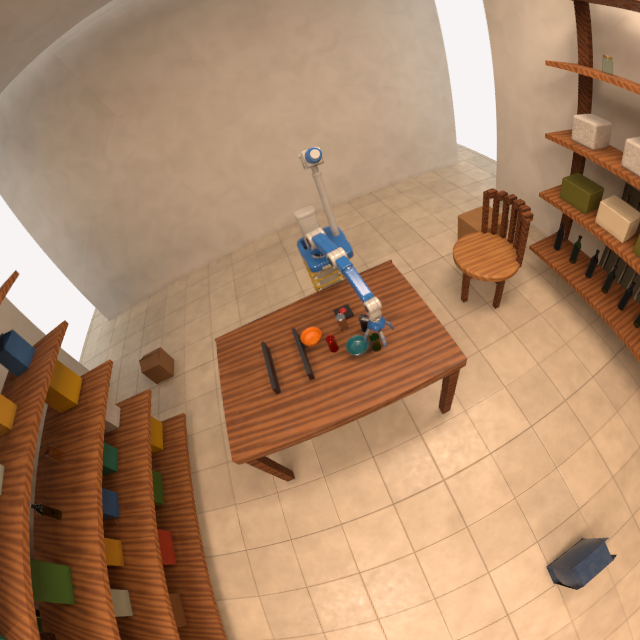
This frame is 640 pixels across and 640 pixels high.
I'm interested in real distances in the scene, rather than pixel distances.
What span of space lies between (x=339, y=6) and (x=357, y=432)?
189.34 inches

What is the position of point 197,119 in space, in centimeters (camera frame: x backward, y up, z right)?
(-296.4, 249.2, -152.3)

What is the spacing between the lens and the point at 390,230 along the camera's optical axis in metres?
3.699

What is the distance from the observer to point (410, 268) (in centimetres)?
318.3

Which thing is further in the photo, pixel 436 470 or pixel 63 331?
pixel 436 470

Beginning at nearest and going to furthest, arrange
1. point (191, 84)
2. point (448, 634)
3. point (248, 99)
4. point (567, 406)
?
point (448, 634) → point (567, 406) → point (191, 84) → point (248, 99)

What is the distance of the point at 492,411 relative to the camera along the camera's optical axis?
200.3 centimetres

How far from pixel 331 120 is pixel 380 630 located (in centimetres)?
530.8

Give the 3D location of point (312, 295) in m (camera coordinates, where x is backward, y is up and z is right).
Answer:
(-2.178, 0.177, -0.054)

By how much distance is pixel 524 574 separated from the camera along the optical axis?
1.167m

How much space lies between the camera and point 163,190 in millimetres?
3448

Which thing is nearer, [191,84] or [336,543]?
[336,543]

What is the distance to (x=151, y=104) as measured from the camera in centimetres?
260.5

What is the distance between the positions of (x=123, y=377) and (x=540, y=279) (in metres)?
5.205

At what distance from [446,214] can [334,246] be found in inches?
106.67

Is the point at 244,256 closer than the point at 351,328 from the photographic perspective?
No

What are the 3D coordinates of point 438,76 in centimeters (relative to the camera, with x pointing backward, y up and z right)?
(-325.7, 366.5, 178.3)

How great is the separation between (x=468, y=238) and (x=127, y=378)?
4.334m

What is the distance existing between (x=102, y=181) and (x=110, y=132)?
686 millimetres

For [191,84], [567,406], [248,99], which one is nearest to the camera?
[567,406]

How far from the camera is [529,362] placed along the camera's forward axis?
2123 mm

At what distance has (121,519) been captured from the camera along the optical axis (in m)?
1.511

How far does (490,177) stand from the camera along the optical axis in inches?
155.49
